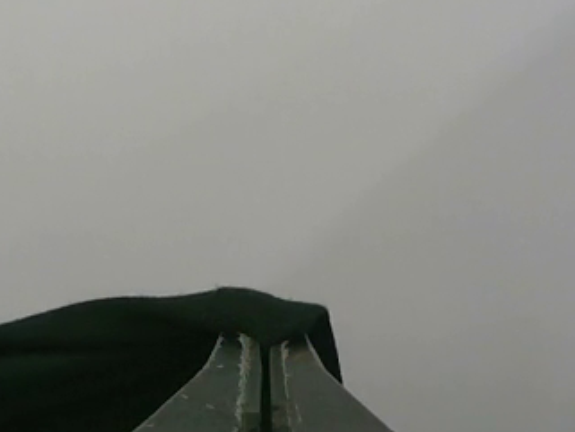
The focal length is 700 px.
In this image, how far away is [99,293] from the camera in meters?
0.703

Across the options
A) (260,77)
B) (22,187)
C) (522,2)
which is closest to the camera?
(522,2)

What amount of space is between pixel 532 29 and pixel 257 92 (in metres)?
0.232

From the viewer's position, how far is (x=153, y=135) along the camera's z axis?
25.57 inches

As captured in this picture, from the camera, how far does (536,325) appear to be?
24.43 inches

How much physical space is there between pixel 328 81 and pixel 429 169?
0.375 ft

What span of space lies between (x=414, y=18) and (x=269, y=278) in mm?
264

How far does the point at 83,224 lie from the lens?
688 mm

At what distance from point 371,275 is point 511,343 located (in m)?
0.139

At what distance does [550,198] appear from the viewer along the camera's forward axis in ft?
1.941

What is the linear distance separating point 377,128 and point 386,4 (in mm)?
101

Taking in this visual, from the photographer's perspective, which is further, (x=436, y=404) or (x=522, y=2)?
(x=436, y=404)

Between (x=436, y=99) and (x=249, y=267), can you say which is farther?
(x=249, y=267)

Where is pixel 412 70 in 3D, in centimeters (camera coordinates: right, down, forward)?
(10.4, -12.1, 59.0)

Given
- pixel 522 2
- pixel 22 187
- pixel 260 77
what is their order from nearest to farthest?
pixel 522 2
pixel 260 77
pixel 22 187

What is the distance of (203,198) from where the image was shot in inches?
25.78

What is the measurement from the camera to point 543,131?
1.903ft

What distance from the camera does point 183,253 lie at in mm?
673

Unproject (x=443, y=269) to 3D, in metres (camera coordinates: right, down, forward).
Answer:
(0.138, 0.048, 0.625)

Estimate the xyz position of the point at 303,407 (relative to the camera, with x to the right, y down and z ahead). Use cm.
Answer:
(0.2, 2.5, 9.2)

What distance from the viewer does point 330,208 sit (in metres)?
0.633

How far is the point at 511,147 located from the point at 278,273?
0.234 meters

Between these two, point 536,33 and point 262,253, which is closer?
point 536,33
